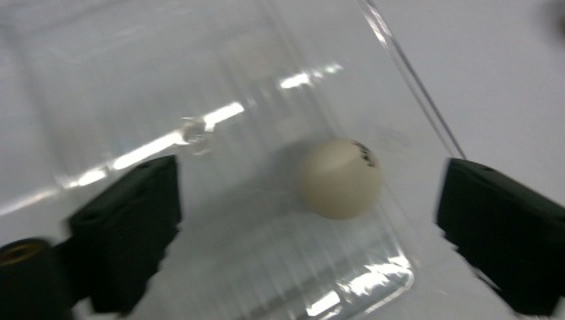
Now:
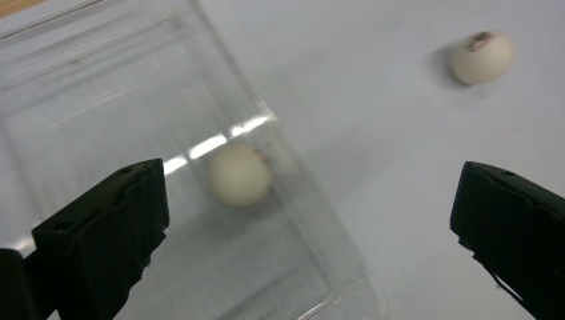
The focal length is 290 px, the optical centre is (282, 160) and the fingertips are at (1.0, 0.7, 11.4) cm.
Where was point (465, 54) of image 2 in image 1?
out of view
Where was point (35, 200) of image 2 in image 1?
[56, 142]
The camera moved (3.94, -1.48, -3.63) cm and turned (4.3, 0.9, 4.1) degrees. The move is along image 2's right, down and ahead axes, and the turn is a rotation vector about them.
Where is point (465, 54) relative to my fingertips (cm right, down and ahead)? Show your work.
Same point in image 1: out of view, so can't triangulate
Depth by eye ≈ 21.7 cm
Right of the camera ≈ 13.9 cm
Down from the camera ≈ -8.0 cm
From the fingertips = (right, down, depth) − fingertips = (13.9, -8.0, 21.7) − (1.0, 0.7, 11.4) = (12.9, -8.7, 10.3) cm
Between the fingers? no
